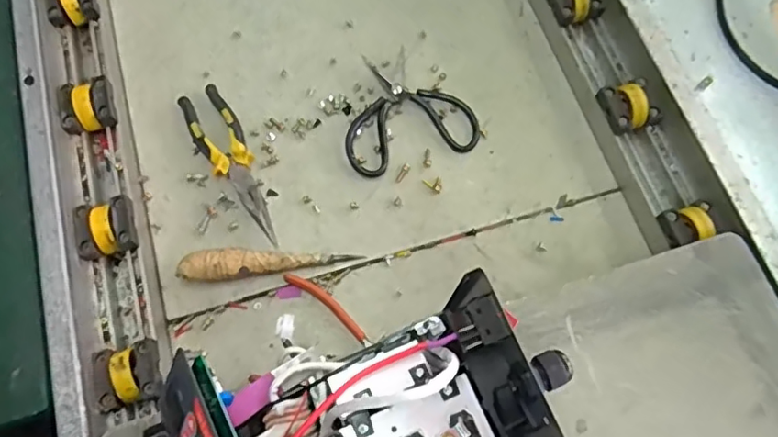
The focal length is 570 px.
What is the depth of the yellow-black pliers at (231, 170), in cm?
62.3
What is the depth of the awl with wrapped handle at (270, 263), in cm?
58.2
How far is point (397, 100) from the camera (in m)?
0.651
